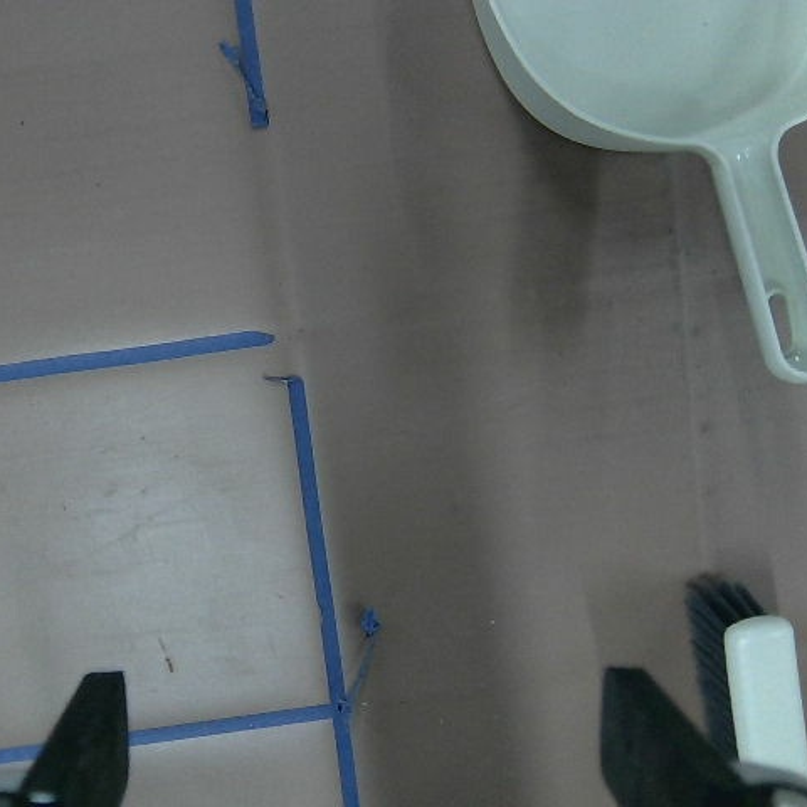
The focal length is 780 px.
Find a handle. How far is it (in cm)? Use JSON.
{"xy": [797, 343], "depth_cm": 38.7}
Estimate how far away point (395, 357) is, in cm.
47.1
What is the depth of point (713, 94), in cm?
45.6
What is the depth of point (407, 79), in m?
0.456
